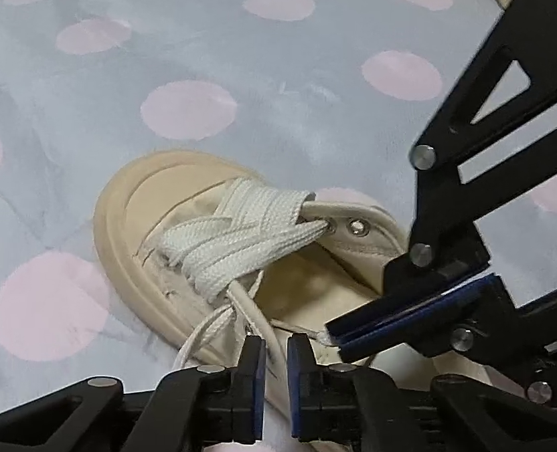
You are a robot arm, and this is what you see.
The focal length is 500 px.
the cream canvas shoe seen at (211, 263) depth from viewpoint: 19.9 centimeters.
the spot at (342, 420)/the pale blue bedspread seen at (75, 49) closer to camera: The spot at (342, 420).
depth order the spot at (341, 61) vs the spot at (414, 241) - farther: The spot at (341, 61).
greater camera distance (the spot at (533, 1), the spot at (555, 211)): The spot at (555, 211).
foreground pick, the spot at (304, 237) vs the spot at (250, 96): The spot at (304, 237).
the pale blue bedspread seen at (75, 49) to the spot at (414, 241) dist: 39.2 centimeters.
